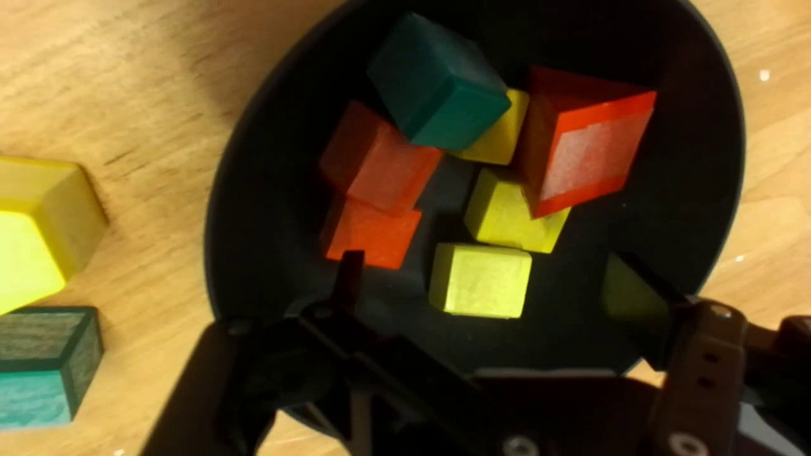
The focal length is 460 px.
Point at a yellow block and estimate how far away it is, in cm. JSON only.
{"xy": [502, 225], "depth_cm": 18.4}
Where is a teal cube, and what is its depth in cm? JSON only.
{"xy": [438, 83], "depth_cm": 12.9}
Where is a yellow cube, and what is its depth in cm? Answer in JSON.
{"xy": [479, 274], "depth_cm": 18.7}
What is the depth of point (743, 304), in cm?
28.7
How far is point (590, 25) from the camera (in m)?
0.145
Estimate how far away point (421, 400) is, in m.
0.080
